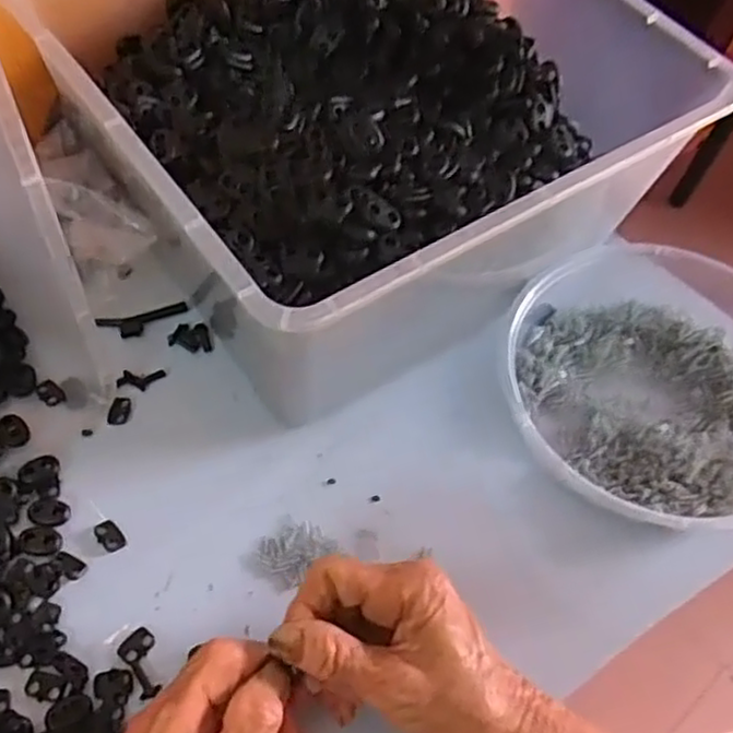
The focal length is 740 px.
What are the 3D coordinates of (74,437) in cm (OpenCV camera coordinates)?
(-16.7, 4.1, 41.3)

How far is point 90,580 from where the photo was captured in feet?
1.207

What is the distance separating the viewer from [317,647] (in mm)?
300

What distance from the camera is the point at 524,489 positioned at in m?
0.423

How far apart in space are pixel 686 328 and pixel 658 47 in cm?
16.4

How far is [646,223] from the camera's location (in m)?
1.714

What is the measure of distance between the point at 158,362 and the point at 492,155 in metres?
0.232

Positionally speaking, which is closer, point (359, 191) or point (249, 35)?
point (359, 191)

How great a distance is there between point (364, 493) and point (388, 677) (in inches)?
5.30

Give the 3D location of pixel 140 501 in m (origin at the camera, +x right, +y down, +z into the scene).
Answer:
(-0.126, 0.075, 0.399)

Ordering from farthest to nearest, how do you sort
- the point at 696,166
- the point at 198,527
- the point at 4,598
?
the point at 696,166 > the point at 198,527 > the point at 4,598

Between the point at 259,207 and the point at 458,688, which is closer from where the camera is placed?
the point at 458,688

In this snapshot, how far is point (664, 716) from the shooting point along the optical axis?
1.147m

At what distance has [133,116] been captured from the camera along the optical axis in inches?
16.61

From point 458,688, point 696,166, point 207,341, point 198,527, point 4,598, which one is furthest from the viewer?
point 696,166

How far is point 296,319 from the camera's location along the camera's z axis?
304mm

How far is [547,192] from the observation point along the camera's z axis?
1.173 feet

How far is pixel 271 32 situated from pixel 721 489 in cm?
38.2

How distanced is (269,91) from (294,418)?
0.650 ft

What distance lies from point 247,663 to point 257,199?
22.4 cm

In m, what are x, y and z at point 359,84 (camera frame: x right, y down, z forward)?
(-0.005, -0.170, 0.474)

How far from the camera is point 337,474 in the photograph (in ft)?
1.391

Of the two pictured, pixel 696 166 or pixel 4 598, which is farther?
pixel 696 166
